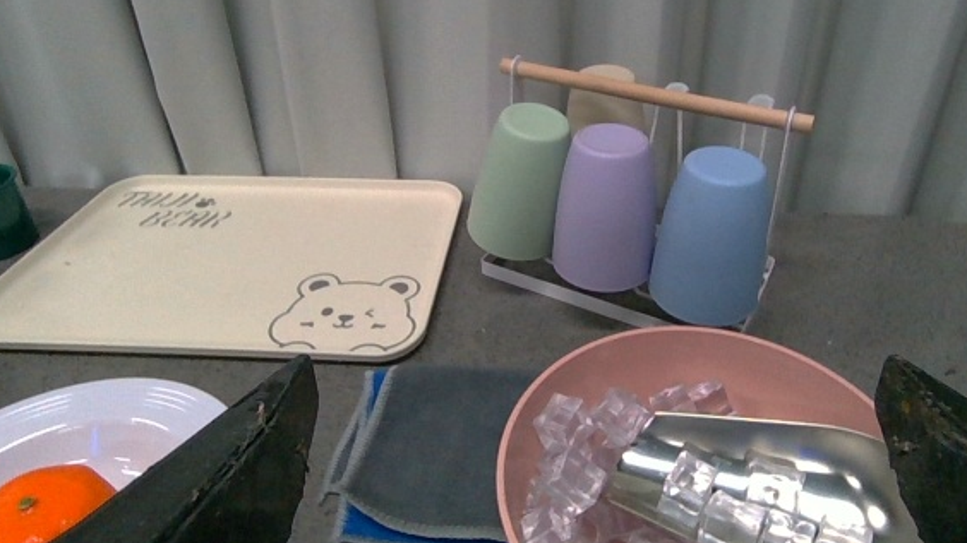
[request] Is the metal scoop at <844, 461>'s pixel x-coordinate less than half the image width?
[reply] No.
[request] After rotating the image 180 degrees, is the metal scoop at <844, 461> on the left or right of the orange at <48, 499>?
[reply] Left.
